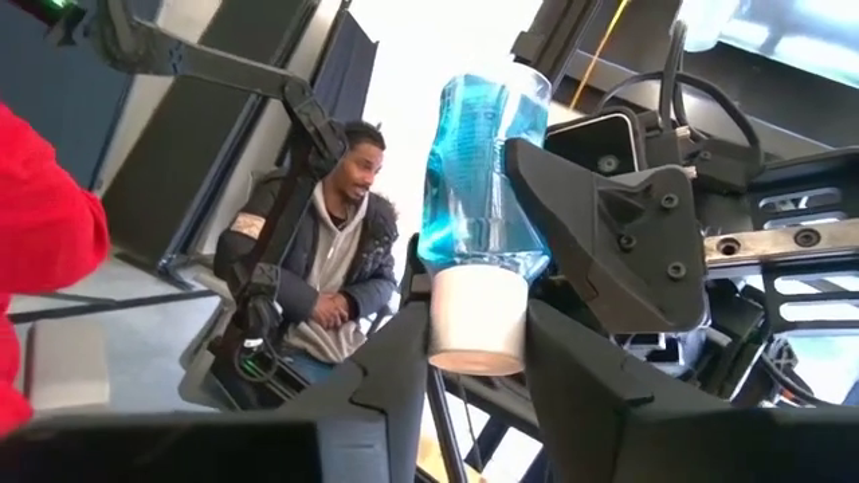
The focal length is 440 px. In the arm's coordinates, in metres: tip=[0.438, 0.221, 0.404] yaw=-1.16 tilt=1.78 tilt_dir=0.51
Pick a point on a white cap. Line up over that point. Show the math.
White cap: at (478, 306)
Going straight down, the gripper lands at: (480, 314)
Offset right in the image ~ -0.005 m
Offset up in the image ~ -0.017 m
Image right, in the arm's axes = (cos(yaw), sin(yaw)) = (cos(-1.16), sin(-1.16)) = (0.399, -0.917)
Image up, in the arm's axes = (-sin(yaw), cos(yaw)) = (0.917, 0.399)
Move = offset right * image right + offset up * image up = -0.005 * (0.399, -0.917) + (-0.017) * (0.917, 0.399) = (-0.018, -0.002) m
New position = tip + move = (0.438, 0.221) + (-0.018, -0.002) = (0.420, 0.219) m
Distance to move = sqrt((-0.018)**2 + (-0.002)**2) = 0.018 m
Lined up before moving (within 0.02 m)? 0.018 < 0.02, so yes
